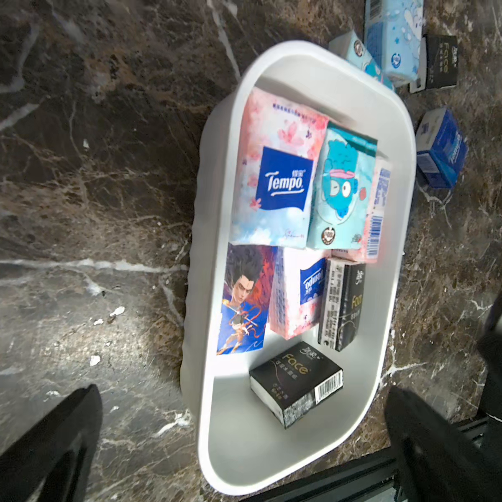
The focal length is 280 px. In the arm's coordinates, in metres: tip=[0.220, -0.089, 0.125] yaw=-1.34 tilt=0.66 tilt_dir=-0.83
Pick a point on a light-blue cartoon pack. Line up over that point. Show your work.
Light-blue cartoon pack: pixel (395, 18)
Going straight down, the gripper lands at: (155, 300)
Offset right in the picture ~ 0.197 m
Offset up in the picture ~ 0.199 m
Picture right, in the arm's axes = (cos(yaw), sin(yaw)) = (cos(-1.34), sin(-1.34)) = (0.229, -0.973)
Picture up, in the arm's axes = (-sin(yaw), cos(yaw)) = (0.973, 0.229)
Move = offset right * picture right + offset up * picture up = 0.197 * (0.229, -0.973) + 0.199 * (0.973, 0.229) = (0.239, -0.146) m
Goal = tip + move = (0.220, -0.089) + (0.239, -0.146) = (0.459, -0.235) m
Length of the move = sqrt(0.239**2 + (-0.146)**2) = 0.280 m
Lined up to begin with (within 0.02 m)? 0.280 >= 0.02, so no
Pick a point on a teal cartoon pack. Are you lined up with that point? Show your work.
Teal cartoon pack: pixel (344, 175)
Going straight down, the gripper lands at: (155, 300)
Offset right in the picture ~ 0.099 m
Offset up in the picture ~ 0.075 m
Picture right, in the arm's axes = (cos(yaw), sin(yaw)) = (cos(-1.34), sin(-1.34)) = (0.229, -0.973)
Picture up, in the arm's axes = (-sin(yaw), cos(yaw)) = (0.973, 0.229)
Move = offset right * picture right + offset up * picture up = 0.099 * (0.229, -0.973) + 0.075 * (0.973, 0.229) = (0.096, -0.079) m
Goal = tip + move = (0.220, -0.089) + (0.096, -0.079) = (0.316, -0.168) m
Length of the move = sqrt(0.096**2 + (-0.079)**2) = 0.124 m
Lined up (within 0.02 m)? 0.124 >= 0.02, so no
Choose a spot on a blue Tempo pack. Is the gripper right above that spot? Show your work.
Blue Tempo pack: pixel (442, 149)
Going straight down, the gripper lands at: (155, 300)
Offset right in the picture ~ 0.300 m
Offset up in the picture ~ 0.108 m
Picture right, in the arm's axes = (cos(yaw), sin(yaw)) = (cos(-1.34), sin(-1.34)) = (0.229, -0.973)
Picture up, in the arm's axes = (-sin(yaw), cos(yaw)) = (0.973, 0.229)
Move = offset right * picture right + offset up * picture up = 0.300 * (0.229, -0.973) + 0.108 * (0.973, 0.229) = (0.174, -0.267) m
Goal = tip + move = (0.220, -0.089) + (0.174, -0.267) = (0.394, -0.356) m
Length of the move = sqrt(0.174**2 + (-0.267)**2) = 0.319 m
Lined up (within 0.02 m)? 0.319 >= 0.02, so no
